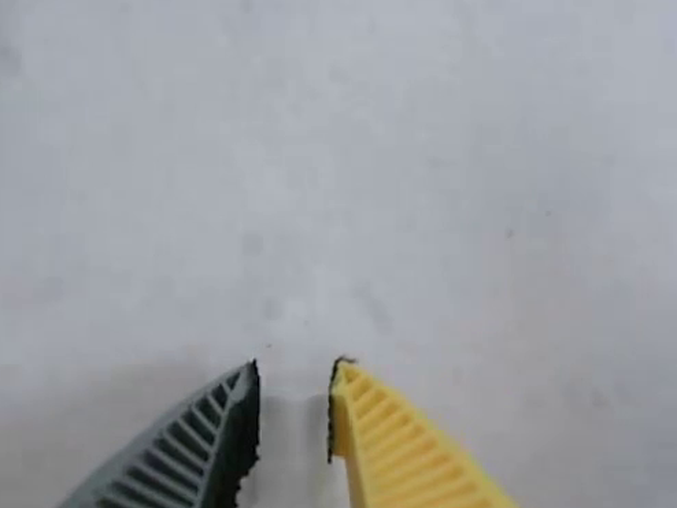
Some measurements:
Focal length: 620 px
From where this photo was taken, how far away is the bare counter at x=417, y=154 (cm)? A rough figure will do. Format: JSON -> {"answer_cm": 16}
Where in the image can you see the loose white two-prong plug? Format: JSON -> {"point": null}
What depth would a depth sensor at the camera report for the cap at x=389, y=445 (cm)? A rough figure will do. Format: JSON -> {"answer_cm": null}
